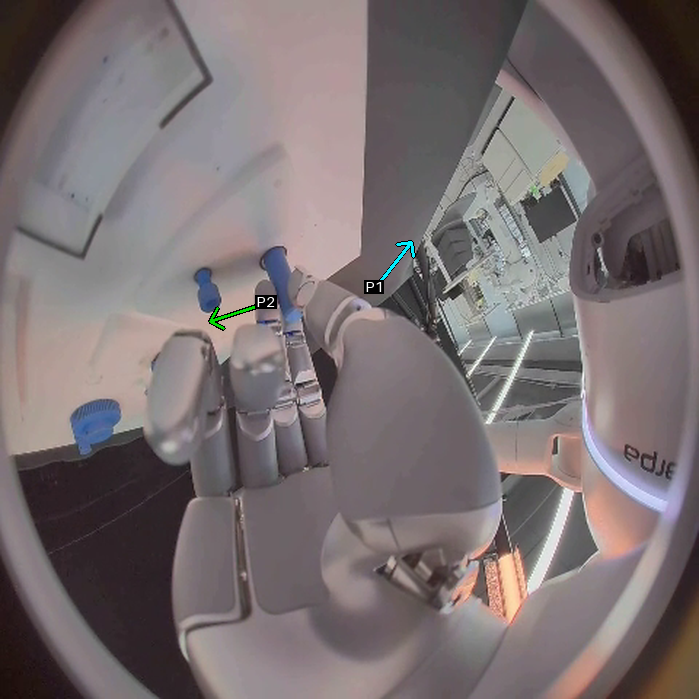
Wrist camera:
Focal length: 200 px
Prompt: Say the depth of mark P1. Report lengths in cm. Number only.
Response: 33.0

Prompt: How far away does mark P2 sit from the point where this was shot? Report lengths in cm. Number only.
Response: 14.9

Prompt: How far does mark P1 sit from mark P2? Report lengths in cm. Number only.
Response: 33.3

